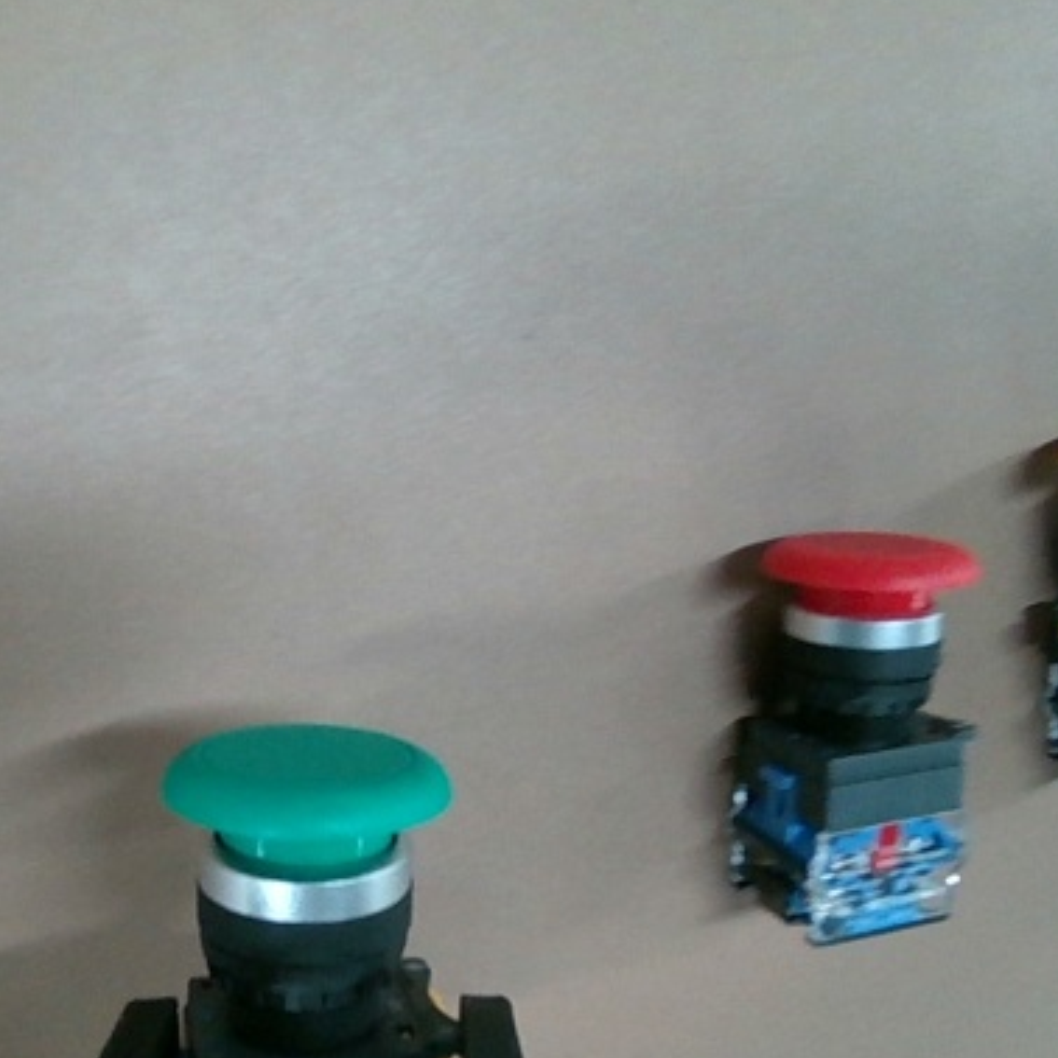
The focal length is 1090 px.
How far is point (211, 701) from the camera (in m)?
0.190
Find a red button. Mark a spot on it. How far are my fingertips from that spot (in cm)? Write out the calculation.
Where the fingertips would meet: at (315, 1053), depth: about 16.4 cm
Red button: at (874, 577), depth: about 19.1 cm
Forward = object depth - fingertip depth = 19.1 - 16.4 = 2.7 cm
Right of the fingertips: about 9.7 cm
Down from the fingertips: about -7.4 cm
Total distance = sqrt(forward^2 + right^2 + down^2) = sqrt(2.7^2 + 9.7^2 + (-7.4)^2) = 12.5 cm
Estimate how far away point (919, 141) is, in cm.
20.9
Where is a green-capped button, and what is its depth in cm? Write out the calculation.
Position in the image: (309, 801)
Opposite edges: (166, 801), (449, 801)
Apparent size = 449 - 166 = 283 px
Actual size: about 3.6 cm
Distance from the camera = focal length * actual size / apparent size = 1090 * 3.6 / 283 = 13.9 cm
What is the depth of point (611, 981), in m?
0.227
